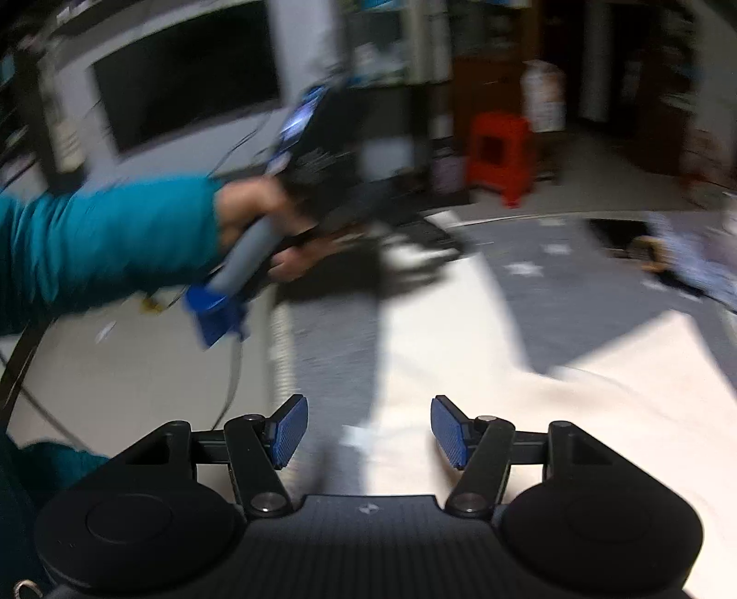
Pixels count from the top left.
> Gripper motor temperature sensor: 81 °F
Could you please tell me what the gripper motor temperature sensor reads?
The gripper motor temperature sensor reads 81 °F.
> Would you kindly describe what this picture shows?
A blurry indoor scene shows an arm in a teal sleeve holding a handheld device over a grey surface with cream fabric on it, with a dark screen and a red stool in the background.
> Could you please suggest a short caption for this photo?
A gripper's view of a living room with pale fabric spread on a grey cloth.
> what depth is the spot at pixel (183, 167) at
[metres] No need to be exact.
It's 1.68 metres away.
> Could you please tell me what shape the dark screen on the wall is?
The dark screen is rectangular.
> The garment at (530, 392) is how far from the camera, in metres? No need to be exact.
Somewhere near 0.21 metres.
